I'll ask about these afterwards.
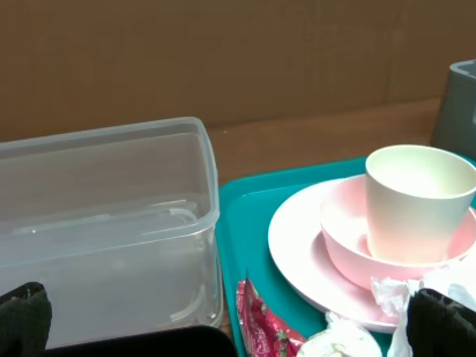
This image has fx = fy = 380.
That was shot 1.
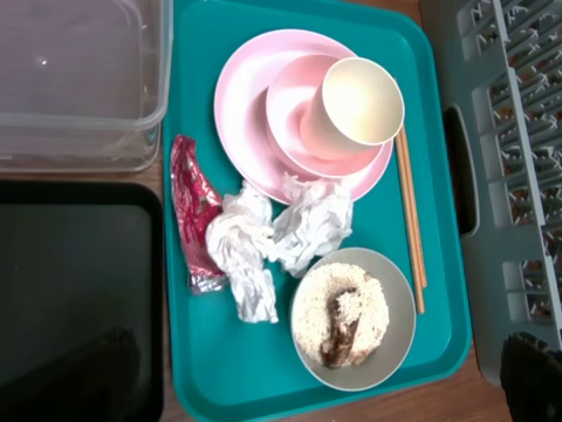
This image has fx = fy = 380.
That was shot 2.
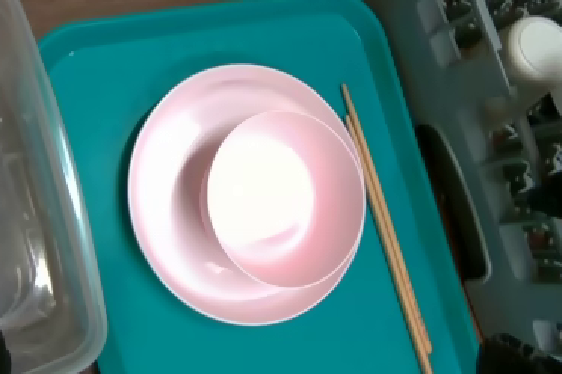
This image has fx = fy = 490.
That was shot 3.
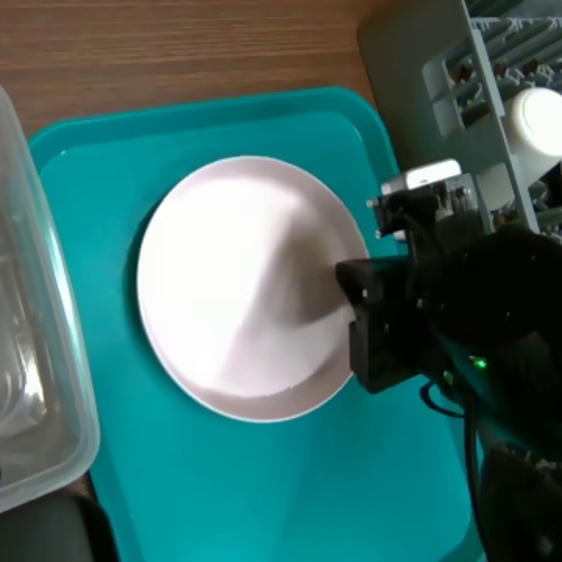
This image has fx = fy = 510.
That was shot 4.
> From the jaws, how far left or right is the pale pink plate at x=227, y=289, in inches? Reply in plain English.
Roughly 0.4in to the left for the pale pink plate at x=227, y=289.
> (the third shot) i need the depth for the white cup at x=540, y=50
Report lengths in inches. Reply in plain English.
The depth is 14.2in.
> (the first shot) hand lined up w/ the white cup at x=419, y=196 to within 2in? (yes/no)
no
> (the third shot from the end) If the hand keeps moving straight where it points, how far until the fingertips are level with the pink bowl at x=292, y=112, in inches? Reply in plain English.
The pink bowl at x=292, y=112 is 12.3in ahead.
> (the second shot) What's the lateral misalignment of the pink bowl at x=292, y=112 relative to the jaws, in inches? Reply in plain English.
Close to 1.2in to the left.
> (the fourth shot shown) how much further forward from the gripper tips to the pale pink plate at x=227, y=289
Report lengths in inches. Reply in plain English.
9.9in from the fingertips.
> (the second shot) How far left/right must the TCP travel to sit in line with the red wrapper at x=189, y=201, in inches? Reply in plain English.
Estimate: 4.3in to the left.
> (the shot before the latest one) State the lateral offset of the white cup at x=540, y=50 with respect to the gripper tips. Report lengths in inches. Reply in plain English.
8.6in to the right.
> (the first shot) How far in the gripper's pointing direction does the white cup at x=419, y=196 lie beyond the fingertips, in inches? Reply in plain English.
The white cup at x=419, y=196 is 5.7in ahead.
